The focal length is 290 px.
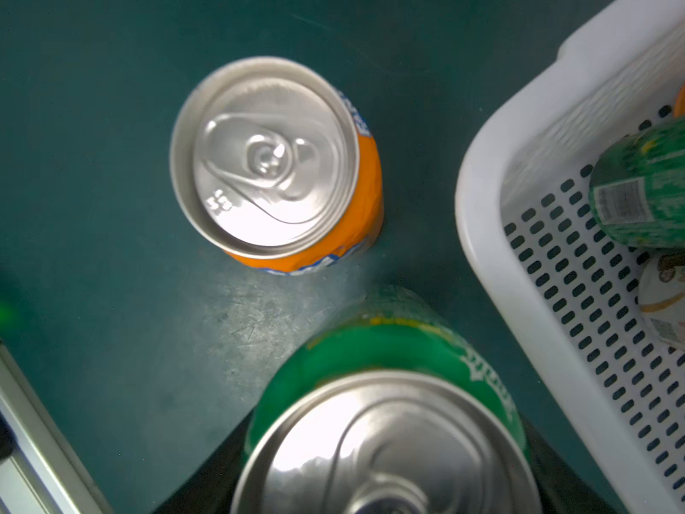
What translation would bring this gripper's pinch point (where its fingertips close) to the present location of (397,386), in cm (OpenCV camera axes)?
(-0.1, -2.5, -3.9)

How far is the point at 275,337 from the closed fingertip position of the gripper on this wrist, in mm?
131

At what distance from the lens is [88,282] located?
231 millimetres

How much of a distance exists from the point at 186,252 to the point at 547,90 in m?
0.228

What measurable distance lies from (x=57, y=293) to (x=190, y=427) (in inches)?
5.20

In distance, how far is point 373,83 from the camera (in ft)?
0.668

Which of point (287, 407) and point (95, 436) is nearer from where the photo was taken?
point (287, 407)

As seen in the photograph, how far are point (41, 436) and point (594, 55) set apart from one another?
37.6 cm

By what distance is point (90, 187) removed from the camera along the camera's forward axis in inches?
9.10

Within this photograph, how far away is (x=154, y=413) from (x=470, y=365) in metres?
0.243

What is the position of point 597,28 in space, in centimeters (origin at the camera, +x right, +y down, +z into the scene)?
(8.3, -7.0, 8.3)

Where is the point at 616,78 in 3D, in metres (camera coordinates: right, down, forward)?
(0.101, -0.061, 0.093)

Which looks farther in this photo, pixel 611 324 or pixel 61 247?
pixel 61 247

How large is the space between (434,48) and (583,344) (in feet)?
0.730

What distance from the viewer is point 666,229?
0.126 m

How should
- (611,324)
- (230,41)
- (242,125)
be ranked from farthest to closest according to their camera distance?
(230,41) → (611,324) → (242,125)

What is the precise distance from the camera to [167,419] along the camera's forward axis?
22.3 cm

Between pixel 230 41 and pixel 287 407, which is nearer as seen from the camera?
pixel 287 407

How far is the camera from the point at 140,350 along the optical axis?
0.742 feet

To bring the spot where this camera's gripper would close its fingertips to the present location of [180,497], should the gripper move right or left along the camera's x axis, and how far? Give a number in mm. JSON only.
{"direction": "left", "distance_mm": 42}

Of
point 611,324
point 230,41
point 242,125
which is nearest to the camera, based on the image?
point 242,125

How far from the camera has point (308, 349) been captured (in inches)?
2.71

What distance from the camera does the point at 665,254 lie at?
158 millimetres

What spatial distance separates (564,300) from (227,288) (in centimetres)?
23.7

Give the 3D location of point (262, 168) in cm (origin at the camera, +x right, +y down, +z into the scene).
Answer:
(-2.3, -2.5, 8.8)

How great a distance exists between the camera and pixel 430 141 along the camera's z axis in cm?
19.8

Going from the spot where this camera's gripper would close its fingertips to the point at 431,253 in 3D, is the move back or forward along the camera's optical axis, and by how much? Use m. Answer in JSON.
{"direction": "forward", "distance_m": 0.102}
